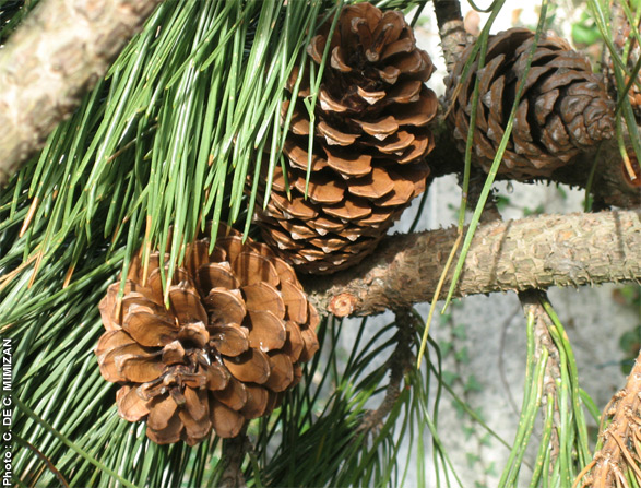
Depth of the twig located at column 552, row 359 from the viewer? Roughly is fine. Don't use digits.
Fifteen inches
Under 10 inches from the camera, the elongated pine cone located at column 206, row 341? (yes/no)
No
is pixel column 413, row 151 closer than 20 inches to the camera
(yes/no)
Yes
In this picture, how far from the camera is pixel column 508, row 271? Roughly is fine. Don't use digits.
Fifteen inches
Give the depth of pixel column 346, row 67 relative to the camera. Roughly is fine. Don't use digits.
Fourteen inches
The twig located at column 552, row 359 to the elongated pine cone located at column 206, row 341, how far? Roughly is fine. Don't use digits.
Five inches
